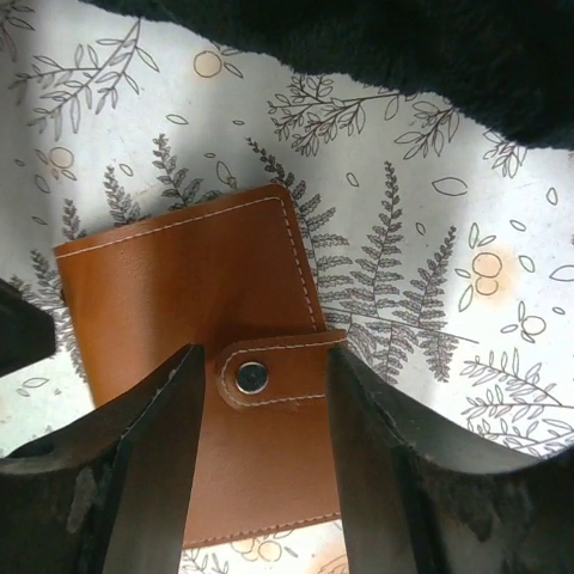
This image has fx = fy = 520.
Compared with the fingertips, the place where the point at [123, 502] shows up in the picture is lower.
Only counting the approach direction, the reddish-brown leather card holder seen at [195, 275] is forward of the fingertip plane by 2 cm.
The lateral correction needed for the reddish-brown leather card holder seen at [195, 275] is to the left.
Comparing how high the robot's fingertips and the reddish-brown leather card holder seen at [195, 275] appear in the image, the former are lower.
